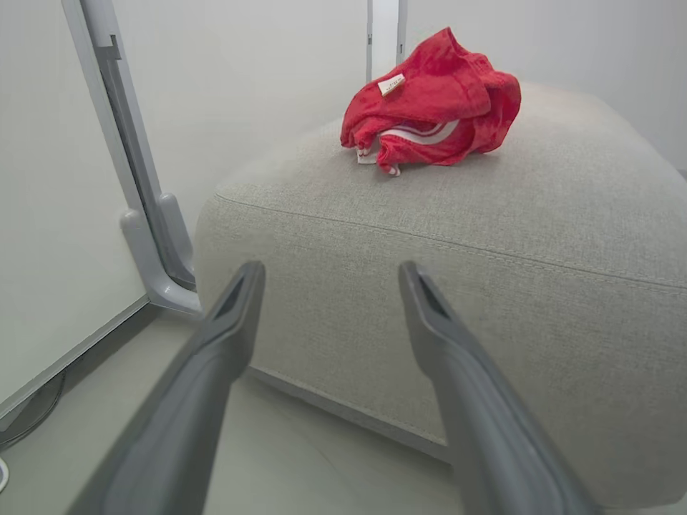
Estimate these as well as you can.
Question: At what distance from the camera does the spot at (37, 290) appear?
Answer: approximately 18.7 inches

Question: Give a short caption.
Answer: Crumpled red garment on a grey padded seat

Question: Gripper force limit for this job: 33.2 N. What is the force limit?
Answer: 33.2 N

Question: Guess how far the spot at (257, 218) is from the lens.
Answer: approximately 14.3 inches

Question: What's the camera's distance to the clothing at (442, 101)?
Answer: approximately 12.5 inches

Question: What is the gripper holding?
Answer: The gripper isn't holding anything; its jaws are open and empty.

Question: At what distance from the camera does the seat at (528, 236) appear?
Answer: approximately 10.8 inches

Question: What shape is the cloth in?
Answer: An irregular, crumpled heap

